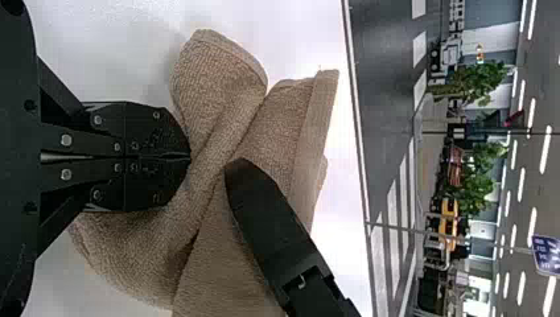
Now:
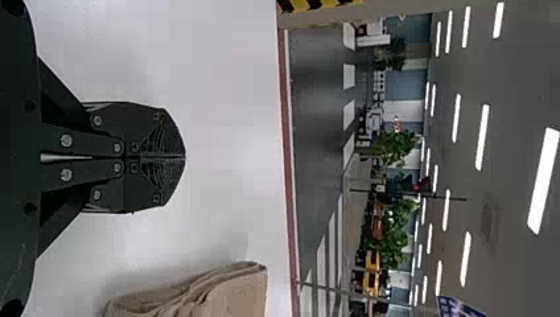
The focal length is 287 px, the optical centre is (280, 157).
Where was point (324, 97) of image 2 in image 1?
[389, 27]
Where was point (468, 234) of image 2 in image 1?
out of view
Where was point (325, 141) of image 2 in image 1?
[391, 83]
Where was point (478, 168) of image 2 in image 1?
out of view
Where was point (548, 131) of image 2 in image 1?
out of view
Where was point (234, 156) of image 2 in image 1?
out of view
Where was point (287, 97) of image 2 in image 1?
[347, 27]
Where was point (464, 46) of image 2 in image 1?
out of view
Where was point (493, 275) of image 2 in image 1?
out of view
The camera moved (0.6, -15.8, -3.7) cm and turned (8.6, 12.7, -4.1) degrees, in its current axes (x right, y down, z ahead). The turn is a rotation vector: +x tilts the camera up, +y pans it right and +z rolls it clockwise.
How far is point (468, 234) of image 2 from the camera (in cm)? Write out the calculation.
Match in image 1: out of view, so can't triangulate
Estimated depth ≈ 601.8 cm
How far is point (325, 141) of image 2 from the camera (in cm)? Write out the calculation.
Match in image 1: (391, 83)
Lens distortion: small
Corrected for the turn = (391, 83) rotated by (-8.6, -12.7, 4.1) degrees = (324, 136)
Disparity in y = 136 - 141 = -5 px, too small to triangulate
Estimated depth ≈ 483.5 cm
